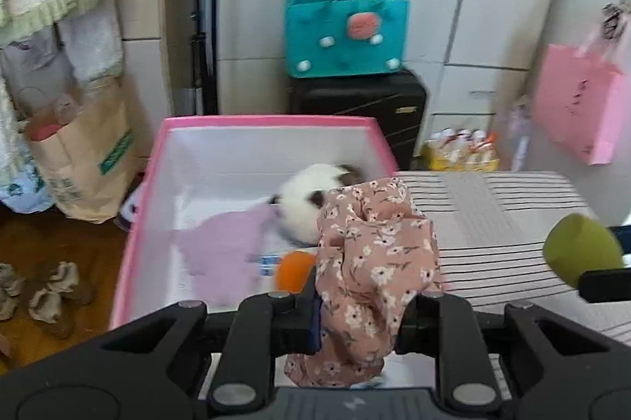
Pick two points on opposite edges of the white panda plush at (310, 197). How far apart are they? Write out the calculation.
Physical size: about 7.9 cm
Opposite edges: (285, 234), (334, 165)
Size in pixels = sqrt((334 - 285)^2 + (234 - 165)^2) = 85 px
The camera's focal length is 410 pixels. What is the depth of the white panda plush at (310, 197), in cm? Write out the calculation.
Distance from the camera = focal length * physical size / size in pixels = 410 * 7.9 / 85 = 38.1 cm
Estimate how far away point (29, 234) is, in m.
1.075
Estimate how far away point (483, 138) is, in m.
1.395
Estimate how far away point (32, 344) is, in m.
0.809
